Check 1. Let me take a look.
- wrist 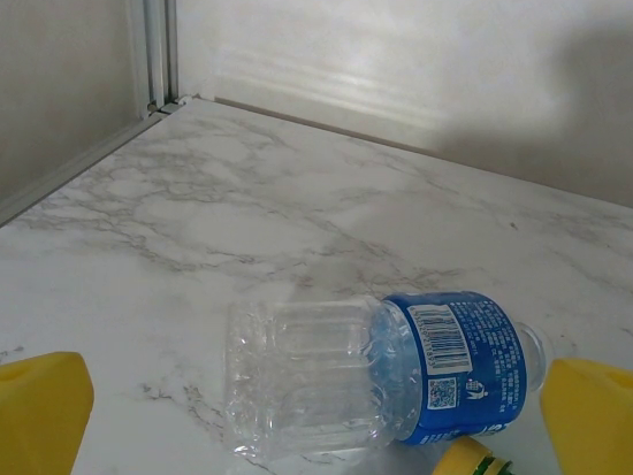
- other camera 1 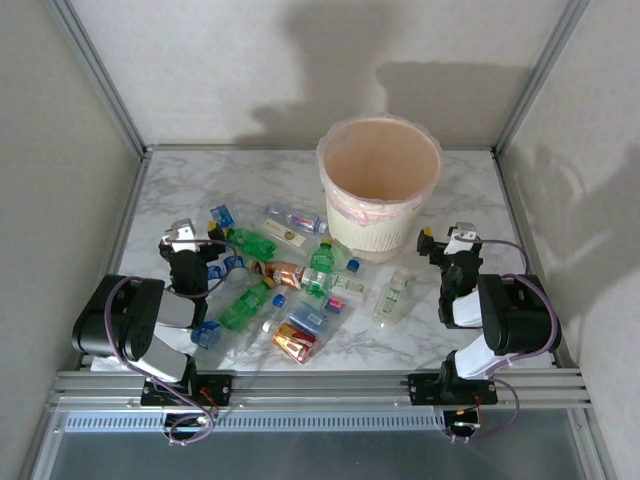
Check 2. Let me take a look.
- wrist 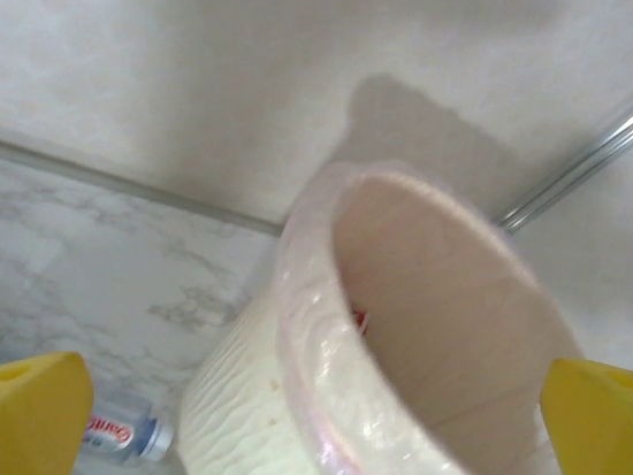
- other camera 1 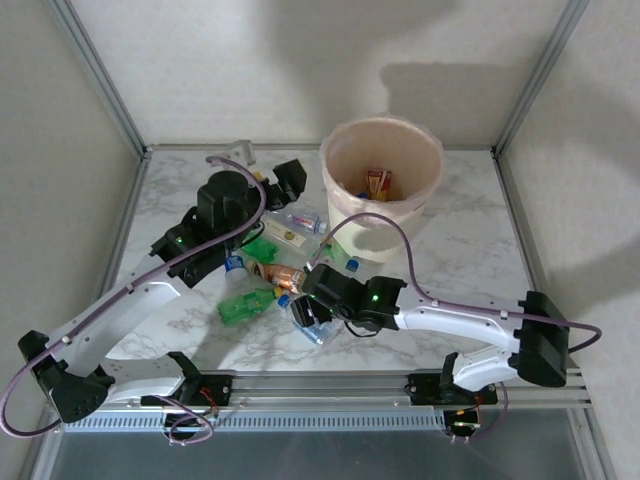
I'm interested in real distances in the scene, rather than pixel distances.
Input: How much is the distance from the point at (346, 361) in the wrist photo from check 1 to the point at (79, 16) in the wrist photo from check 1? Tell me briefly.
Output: About 383 mm apart.
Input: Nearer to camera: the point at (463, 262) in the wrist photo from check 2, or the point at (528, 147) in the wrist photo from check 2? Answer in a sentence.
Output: The point at (463, 262) in the wrist photo from check 2 is closer.
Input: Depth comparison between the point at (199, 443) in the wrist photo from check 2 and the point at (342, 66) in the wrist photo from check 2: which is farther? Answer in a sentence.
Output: The point at (342, 66) in the wrist photo from check 2 lies farther out.
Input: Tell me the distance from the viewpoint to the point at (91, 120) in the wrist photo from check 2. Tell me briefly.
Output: 535 mm.
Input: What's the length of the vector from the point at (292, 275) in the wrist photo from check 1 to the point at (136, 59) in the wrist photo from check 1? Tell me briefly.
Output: Estimated: 345 mm.
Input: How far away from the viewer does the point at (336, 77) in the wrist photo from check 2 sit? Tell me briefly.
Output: Depth: 549 mm.
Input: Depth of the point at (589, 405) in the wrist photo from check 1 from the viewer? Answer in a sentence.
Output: I'd say 80 mm.
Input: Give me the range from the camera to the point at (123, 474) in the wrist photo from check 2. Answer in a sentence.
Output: I'd estimate 393 mm.
